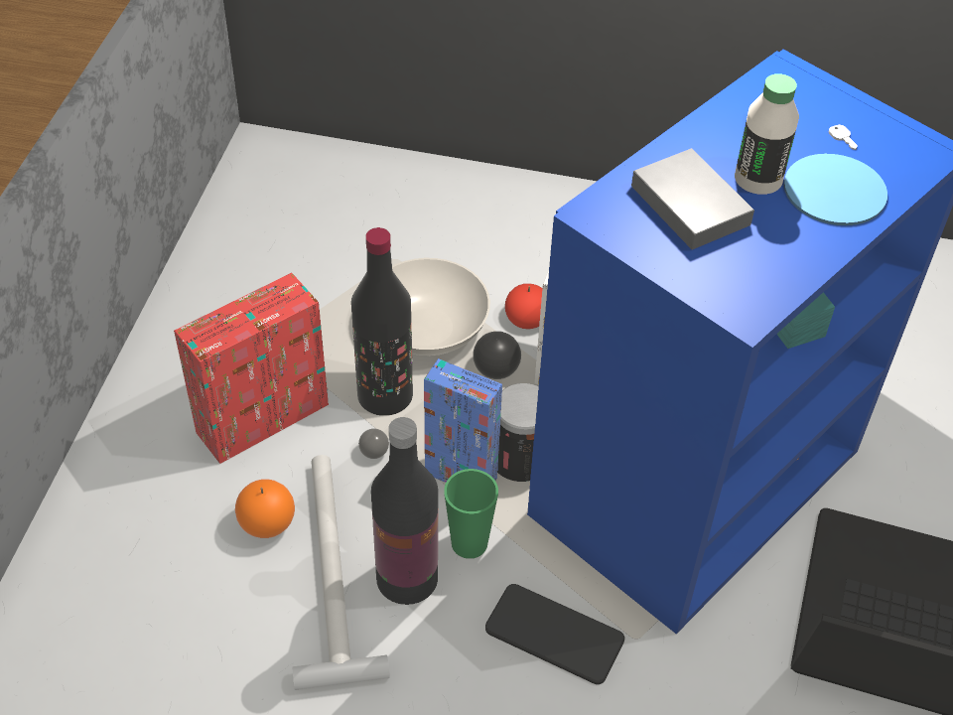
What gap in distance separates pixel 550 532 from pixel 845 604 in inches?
14.56

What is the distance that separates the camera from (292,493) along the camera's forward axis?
177.2cm

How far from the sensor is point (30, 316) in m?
1.627

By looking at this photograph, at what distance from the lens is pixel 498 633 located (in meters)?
1.637

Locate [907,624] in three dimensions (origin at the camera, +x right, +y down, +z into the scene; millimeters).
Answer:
(519, 321, 1652)

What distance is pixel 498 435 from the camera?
1719mm

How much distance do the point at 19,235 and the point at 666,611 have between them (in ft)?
2.856

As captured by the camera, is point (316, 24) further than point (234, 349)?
Yes

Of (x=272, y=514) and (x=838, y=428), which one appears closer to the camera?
(x=272, y=514)

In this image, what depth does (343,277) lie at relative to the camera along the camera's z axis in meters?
2.025

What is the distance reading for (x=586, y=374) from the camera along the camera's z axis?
147.7 centimetres

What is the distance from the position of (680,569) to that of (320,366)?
1.799 ft

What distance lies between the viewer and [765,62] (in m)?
1.530

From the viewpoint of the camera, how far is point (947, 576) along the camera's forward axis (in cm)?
169.8

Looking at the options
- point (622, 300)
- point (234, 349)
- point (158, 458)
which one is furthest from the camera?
point (158, 458)

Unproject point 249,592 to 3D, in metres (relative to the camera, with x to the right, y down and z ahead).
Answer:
(-0.277, 0.287, 1.675)

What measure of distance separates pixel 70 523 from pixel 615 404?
73.1cm
